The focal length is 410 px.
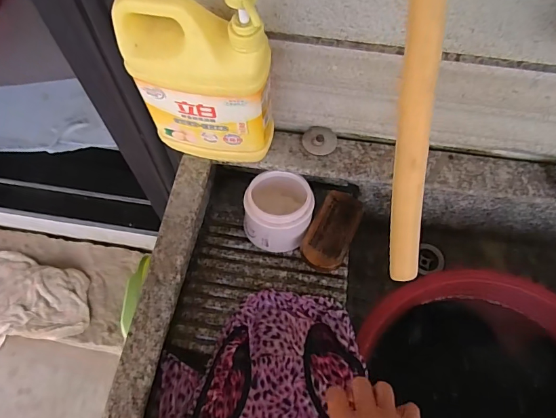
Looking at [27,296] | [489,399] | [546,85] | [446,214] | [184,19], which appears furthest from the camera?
[27,296]

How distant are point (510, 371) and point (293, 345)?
0.984 feet

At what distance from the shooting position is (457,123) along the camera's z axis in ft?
1.675

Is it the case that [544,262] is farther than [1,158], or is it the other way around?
[1,158]

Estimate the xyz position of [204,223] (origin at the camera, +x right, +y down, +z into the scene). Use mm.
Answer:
(-110, 22, 611)

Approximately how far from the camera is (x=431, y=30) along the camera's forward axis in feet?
0.771

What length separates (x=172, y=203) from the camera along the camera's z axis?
0.519m

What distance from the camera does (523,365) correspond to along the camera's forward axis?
1.828ft

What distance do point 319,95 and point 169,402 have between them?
404 millimetres

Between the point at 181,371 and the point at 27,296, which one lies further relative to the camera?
the point at 27,296

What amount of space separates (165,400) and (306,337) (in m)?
0.178

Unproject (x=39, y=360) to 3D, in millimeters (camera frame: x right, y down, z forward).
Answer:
(-659, 419, 1126)

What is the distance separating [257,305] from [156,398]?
0.516 ft

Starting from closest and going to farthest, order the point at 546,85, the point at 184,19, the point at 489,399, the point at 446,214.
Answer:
the point at 184,19
the point at 546,85
the point at 489,399
the point at 446,214

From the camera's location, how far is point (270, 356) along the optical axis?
1.624 feet

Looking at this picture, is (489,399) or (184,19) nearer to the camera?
(184,19)

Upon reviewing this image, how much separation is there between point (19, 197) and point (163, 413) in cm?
87.1

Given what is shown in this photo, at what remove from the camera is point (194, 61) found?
38.8 cm

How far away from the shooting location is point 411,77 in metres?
0.252

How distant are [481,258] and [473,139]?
10.88 inches

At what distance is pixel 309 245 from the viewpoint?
55.3 cm

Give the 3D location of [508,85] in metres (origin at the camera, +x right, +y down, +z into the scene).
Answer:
(0.249, -0.134, 0.439)

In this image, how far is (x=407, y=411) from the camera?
40.1cm
